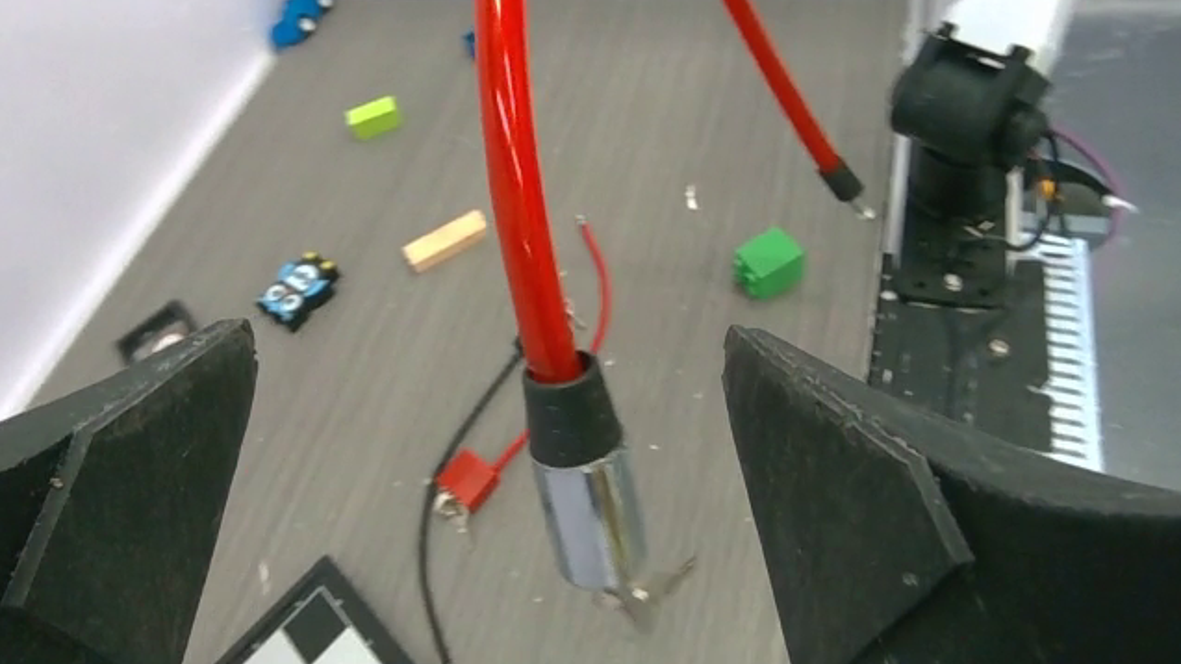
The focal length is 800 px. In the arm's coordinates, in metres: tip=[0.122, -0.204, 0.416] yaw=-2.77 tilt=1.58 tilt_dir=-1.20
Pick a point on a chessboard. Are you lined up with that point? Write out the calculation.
Chessboard: pixel (323, 638)
Going straight down, the gripper lands at: (520, 403)
Gap right in the picture ≈ -0.227 m
Gap up in the picture ≈ 0.056 m (as if seen from straight overhead; perspective puts the point's pixel below the landing spot)
Picture right, in the arm's axes = (cos(yaw), sin(yaw)) = (cos(-2.77), sin(-2.77)) = (-0.932, -0.363)
Picture up, in the arm's axes = (-sin(yaw), cos(yaw)) = (0.363, -0.932)
Move = gap right × picture right + gap up × picture up = -0.227 × (-0.932, -0.363) + 0.056 × (0.363, -0.932) = (0.232, 0.030) m
New position = tip + move = (0.122, -0.204) + (0.232, 0.030) = (0.354, -0.174) m
Distance to move = √(0.232² + 0.030²) = 0.234 m
Lined up (within 0.02 m)? 0.234 ≥ 0.02, so no
